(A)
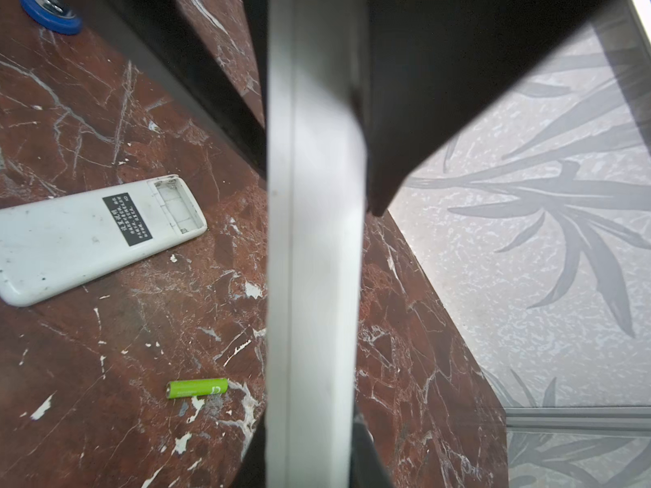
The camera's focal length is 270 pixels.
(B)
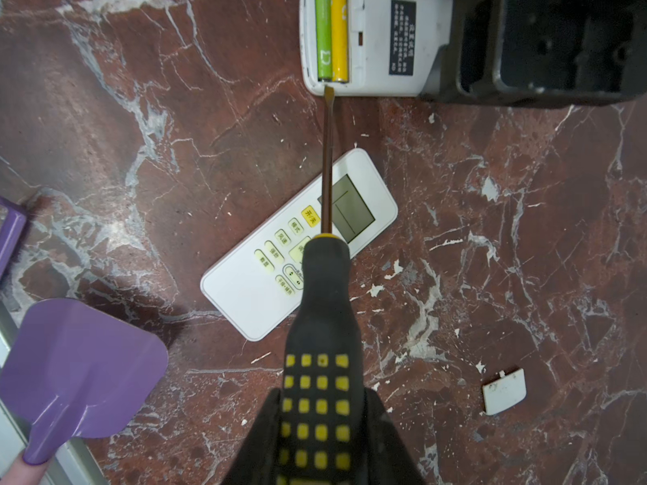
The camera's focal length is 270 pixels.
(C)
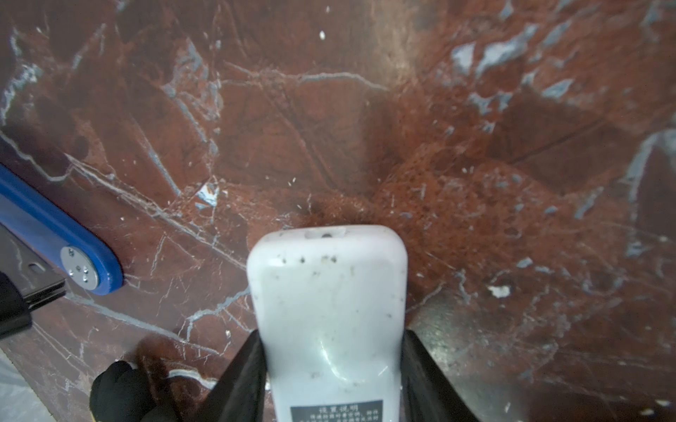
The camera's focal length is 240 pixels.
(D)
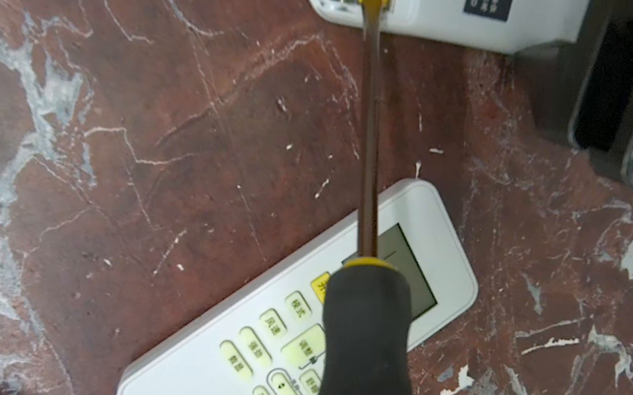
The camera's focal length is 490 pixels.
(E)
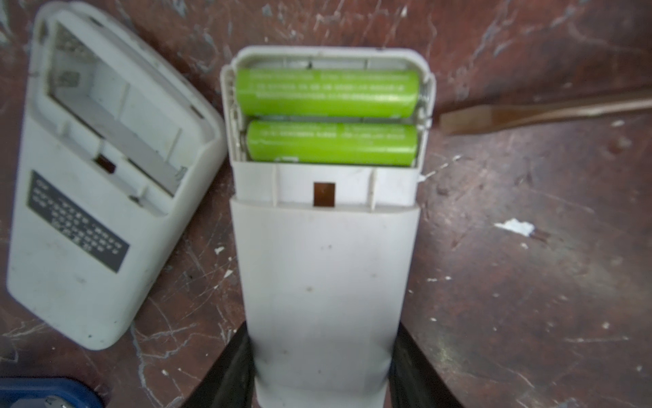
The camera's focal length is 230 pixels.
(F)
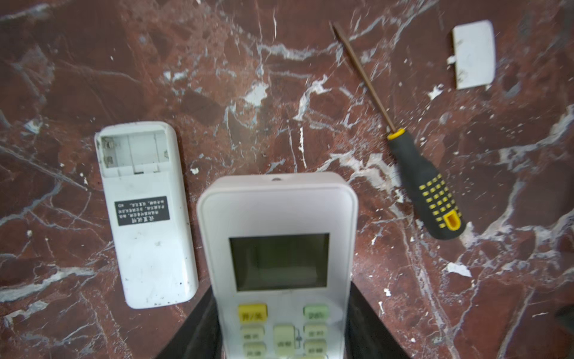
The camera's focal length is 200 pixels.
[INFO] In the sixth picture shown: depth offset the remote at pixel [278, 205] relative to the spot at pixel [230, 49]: -96 mm
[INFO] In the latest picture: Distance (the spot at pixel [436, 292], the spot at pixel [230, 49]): 279 mm
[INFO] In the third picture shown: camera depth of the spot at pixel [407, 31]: 68 mm
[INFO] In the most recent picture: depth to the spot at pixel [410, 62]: 175 mm
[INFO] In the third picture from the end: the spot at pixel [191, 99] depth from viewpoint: 175 mm
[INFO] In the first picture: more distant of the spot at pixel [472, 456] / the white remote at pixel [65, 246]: The spot at pixel [472, 456]
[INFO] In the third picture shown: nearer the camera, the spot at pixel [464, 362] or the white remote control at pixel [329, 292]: The white remote control at pixel [329, 292]
